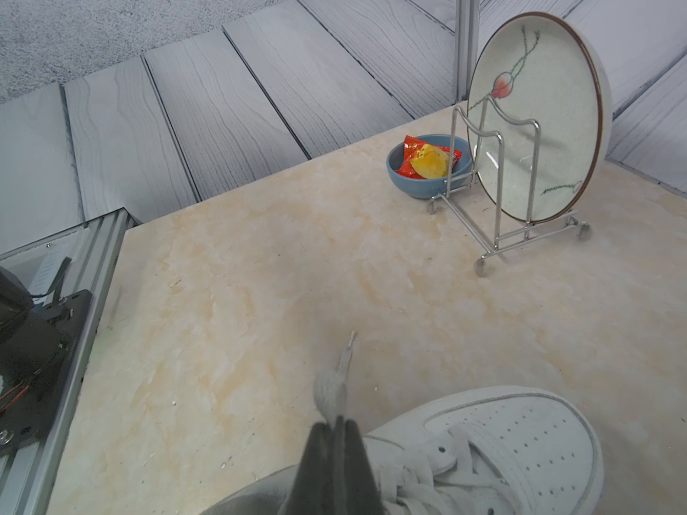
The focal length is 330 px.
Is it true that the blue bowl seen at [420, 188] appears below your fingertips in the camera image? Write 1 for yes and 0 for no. 0.
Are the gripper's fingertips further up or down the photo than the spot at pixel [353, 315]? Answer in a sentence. The gripper's fingertips are further down in the photo.
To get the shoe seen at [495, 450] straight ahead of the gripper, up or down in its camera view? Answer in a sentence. Go down.
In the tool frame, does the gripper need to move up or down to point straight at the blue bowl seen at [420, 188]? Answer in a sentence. It's down in the gripper's frame.
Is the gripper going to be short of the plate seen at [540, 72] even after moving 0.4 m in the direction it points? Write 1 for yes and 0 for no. 0
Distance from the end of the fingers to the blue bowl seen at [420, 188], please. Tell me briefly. 0.370 m in a straight line.
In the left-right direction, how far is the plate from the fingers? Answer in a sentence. It's 0.178 m to the right.
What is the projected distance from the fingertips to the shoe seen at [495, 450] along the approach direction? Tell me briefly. 0.057 m forward.
